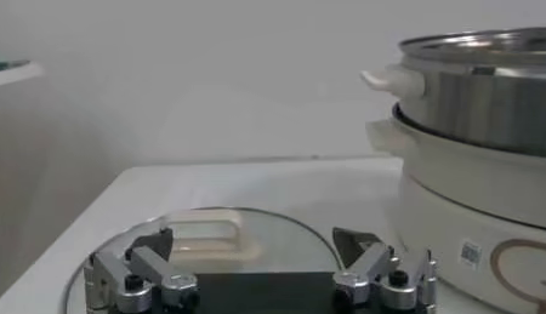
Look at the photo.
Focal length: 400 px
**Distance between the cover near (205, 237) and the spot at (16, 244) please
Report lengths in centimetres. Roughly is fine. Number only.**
64

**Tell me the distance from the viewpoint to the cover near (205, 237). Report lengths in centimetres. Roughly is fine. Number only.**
41

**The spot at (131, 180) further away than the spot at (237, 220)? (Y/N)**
Y.

